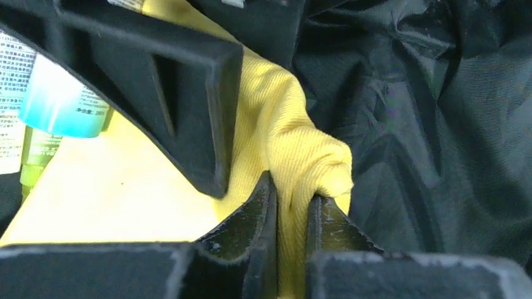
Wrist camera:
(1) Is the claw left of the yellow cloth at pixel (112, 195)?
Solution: no
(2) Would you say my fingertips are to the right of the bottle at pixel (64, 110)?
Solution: yes
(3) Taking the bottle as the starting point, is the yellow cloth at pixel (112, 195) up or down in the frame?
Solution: down
